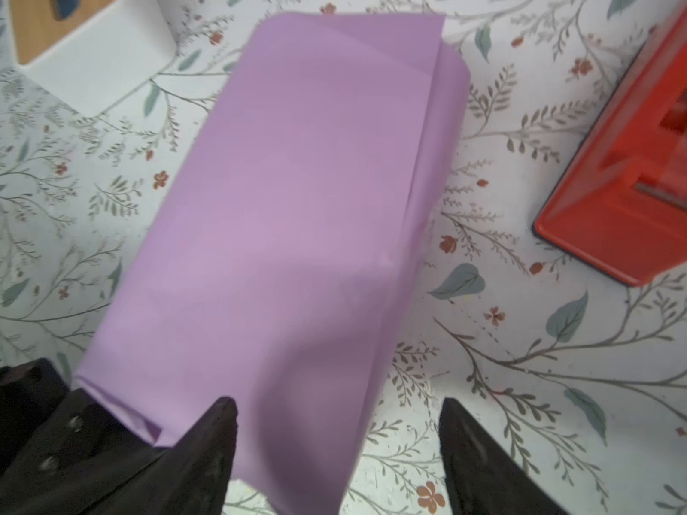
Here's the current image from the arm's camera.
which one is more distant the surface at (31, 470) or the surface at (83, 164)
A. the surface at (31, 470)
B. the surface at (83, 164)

B.

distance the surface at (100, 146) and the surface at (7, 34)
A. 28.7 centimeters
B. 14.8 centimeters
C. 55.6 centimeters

A.

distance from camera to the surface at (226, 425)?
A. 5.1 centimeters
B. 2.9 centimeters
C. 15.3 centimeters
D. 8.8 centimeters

D.

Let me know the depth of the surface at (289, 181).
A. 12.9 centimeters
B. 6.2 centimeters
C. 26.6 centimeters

A.

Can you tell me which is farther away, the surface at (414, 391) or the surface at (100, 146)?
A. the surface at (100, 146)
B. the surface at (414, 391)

A.

